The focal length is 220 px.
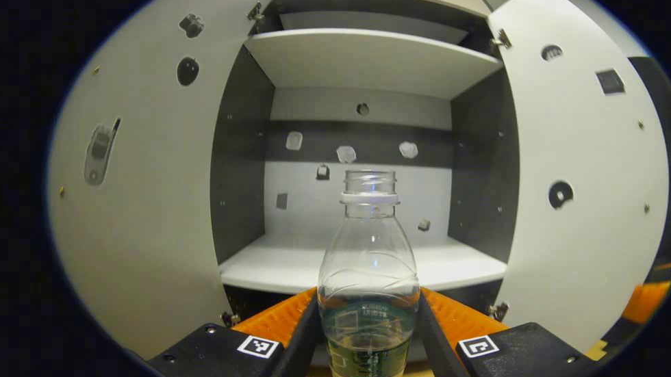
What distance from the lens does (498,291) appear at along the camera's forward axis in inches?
10.22

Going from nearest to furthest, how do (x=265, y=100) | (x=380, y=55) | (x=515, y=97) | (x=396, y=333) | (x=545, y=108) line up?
(x=396, y=333) → (x=545, y=108) → (x=515, y=97) → (x=380, y=55) → (x=265, y=100)

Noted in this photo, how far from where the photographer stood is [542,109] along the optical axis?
18.5 cm

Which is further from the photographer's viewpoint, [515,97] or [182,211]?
[515,97]

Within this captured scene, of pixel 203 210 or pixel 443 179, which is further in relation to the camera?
pixel 443 179

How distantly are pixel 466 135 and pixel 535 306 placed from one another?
1.453ft

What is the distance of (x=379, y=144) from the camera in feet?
1.716

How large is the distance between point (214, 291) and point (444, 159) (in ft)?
1.959

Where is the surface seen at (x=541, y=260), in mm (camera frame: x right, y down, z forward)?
(274, 113, 181)

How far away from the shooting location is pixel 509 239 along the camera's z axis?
271mm

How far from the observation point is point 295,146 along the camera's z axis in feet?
1.730

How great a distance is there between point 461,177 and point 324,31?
0.475m

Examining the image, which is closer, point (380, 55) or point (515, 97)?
point (515, 97)

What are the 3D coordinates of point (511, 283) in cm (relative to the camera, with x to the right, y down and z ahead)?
(27.2, 17.5, 23.1)

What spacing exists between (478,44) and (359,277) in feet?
1.870

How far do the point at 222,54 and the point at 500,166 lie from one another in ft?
1.651

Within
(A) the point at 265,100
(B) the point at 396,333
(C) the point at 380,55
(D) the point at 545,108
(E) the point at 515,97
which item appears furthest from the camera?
(A) the point at 265,100

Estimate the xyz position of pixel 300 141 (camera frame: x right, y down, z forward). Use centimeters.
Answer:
(-8.9, -13.0, 52.6)

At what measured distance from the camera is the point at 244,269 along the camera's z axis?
31.1 centimetres

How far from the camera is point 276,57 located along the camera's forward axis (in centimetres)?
36.6

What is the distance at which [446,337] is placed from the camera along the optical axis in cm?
6.9

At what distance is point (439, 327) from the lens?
79mm

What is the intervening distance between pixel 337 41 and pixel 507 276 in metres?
0.547
